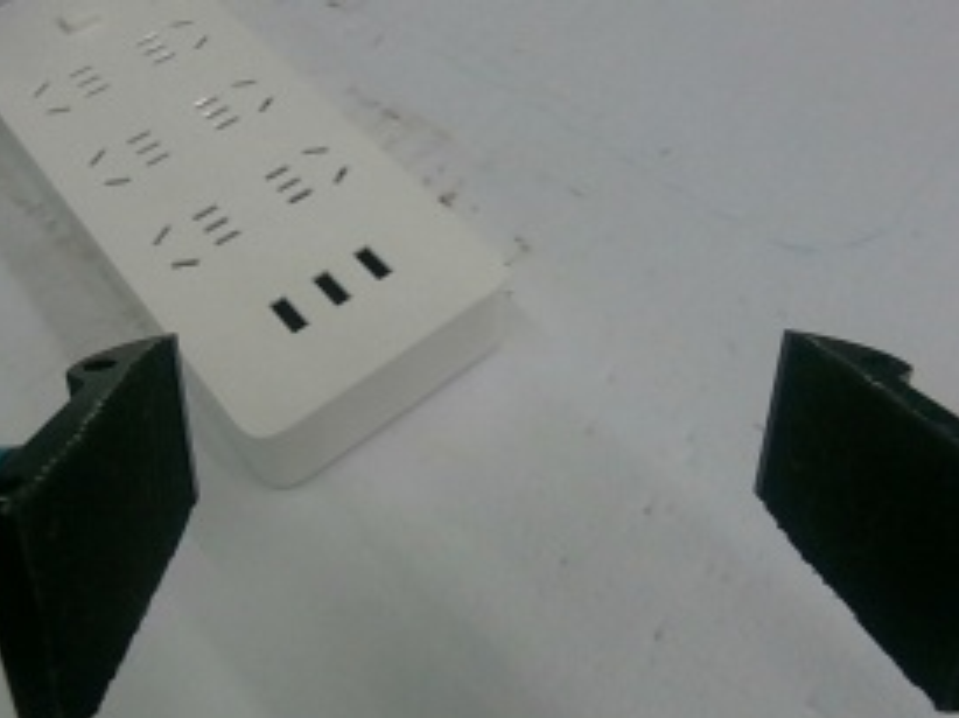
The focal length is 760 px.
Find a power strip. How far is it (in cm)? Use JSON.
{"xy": [288, 253], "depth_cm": 21.4}
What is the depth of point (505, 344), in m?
0.232
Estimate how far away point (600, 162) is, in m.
0.270
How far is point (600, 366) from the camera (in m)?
0.227
